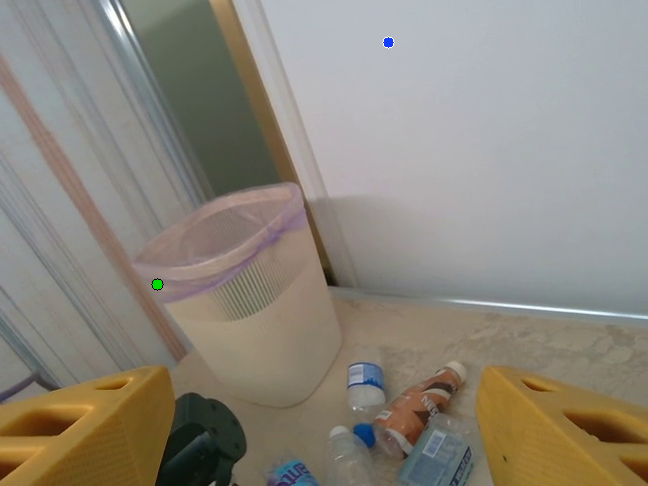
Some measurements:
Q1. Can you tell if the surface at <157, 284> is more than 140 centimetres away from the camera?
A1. No

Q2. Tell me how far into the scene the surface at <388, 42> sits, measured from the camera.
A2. Around 64.0 centimetres

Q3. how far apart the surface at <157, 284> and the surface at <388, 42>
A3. Around 51.9 centimetres

